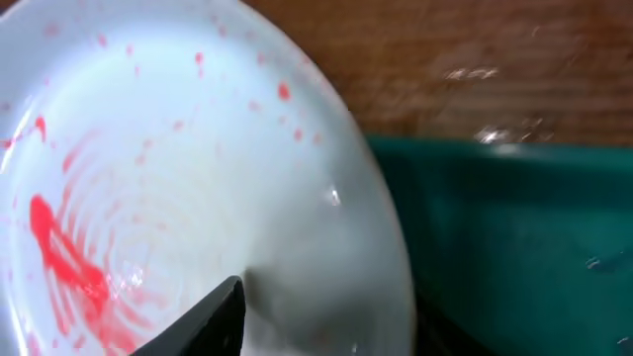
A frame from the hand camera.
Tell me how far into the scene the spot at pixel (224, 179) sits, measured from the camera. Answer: The camera is 103 mm from the spot at pixel (224, 179).
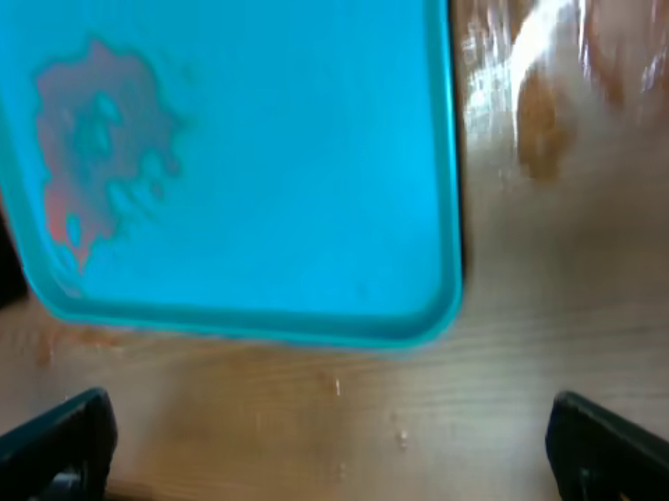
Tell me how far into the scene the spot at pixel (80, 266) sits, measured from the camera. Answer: The camera is 417 mm from the spot at pixel (80, 266).
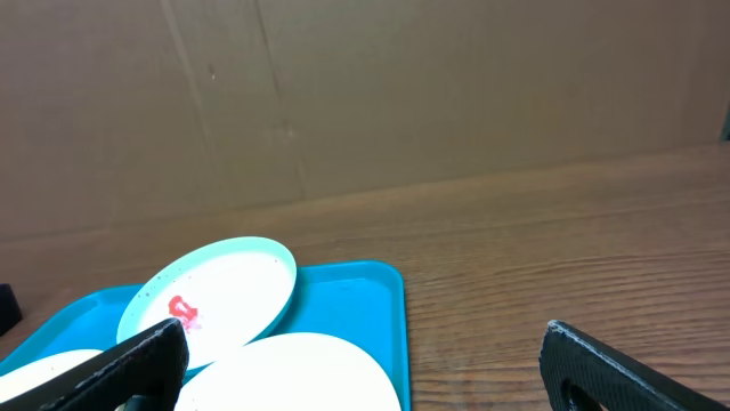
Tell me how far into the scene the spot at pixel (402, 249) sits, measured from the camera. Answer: The camera is 454 mm from the spot at pixel (402, 249).
